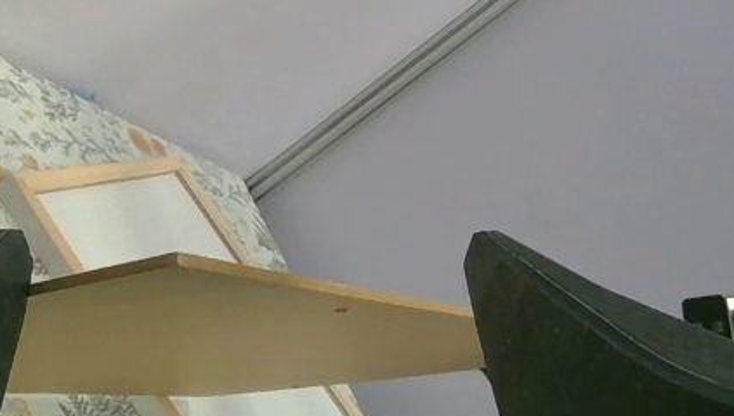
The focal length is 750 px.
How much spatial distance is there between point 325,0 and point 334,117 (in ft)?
0.802

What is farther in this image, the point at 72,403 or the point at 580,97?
the point at 580,97

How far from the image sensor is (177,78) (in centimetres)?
85.4

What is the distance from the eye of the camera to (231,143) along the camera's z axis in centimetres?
102.2

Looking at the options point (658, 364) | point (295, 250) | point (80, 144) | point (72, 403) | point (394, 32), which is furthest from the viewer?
point (295, 250)

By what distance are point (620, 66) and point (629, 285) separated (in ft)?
0.899

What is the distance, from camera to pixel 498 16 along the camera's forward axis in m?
1.052

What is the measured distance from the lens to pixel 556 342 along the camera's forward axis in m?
0.113

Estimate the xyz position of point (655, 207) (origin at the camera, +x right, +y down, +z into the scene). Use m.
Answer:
(0.332, -0.004, 0.929)

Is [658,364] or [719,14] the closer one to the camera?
[658,364]

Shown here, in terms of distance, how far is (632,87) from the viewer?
96.9 centimetres

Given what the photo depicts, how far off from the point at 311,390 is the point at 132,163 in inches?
12.47

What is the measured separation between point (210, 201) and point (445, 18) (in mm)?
418

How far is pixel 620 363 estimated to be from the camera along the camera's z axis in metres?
0.095

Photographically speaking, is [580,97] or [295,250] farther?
[295,250]

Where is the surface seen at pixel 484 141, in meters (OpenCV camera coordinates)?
(0.153, -0.091, 1.024)

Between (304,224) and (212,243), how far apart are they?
0.885 feet

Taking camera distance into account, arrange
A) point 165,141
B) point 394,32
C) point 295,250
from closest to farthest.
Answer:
point 165,141 < point 394,32 < point 295,250

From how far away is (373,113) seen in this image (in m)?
1.090

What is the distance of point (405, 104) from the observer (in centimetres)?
107.9

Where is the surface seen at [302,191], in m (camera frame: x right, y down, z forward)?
(-0.099, -0.026, 1.106)

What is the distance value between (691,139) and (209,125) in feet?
1.928

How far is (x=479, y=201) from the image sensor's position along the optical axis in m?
1.007
